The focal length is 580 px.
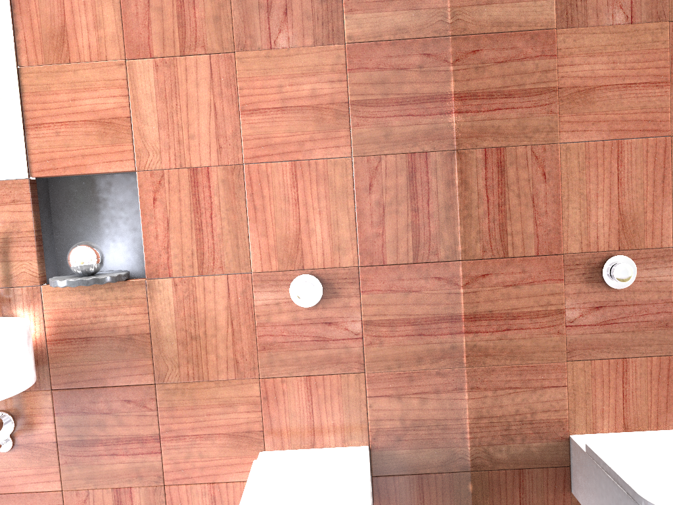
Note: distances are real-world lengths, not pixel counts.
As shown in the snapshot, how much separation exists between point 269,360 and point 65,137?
0.88 meters

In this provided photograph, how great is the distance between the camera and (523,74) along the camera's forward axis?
3.30 ft

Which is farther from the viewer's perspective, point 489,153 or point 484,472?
point 484,472

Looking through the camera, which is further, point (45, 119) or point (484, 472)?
point (45, 119)

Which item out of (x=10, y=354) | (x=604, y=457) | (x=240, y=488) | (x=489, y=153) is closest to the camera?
(x=604, y=457)

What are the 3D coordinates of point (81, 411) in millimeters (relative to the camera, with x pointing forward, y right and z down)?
(1763, -770, 480)

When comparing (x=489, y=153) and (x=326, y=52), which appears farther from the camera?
(x=326, y=52)

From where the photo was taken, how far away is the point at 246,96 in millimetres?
1670

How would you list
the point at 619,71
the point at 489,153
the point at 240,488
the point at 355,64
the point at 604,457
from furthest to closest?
the point at 240,488 → the point at 355,64 → the point at 489,153 → the point at 604,457 → the point at 619,71

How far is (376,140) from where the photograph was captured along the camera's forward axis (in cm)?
167

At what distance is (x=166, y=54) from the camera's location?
1670 millimetres

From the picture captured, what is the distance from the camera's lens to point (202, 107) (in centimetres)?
168

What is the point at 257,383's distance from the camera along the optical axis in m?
1.75

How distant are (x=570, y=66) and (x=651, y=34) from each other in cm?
22

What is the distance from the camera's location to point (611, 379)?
73 centimetres

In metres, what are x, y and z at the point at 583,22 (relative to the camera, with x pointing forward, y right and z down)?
(0.75, 0.32, -0.30)

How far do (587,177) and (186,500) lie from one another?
1.54m

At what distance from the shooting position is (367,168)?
5.49 ft

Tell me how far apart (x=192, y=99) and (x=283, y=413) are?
3.14ft

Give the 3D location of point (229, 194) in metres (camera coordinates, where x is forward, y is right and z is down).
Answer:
(1.70, -0.31, -0.17)

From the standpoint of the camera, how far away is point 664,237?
586 mm

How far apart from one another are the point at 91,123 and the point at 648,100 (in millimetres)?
1518

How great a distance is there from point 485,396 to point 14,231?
4.64 ft
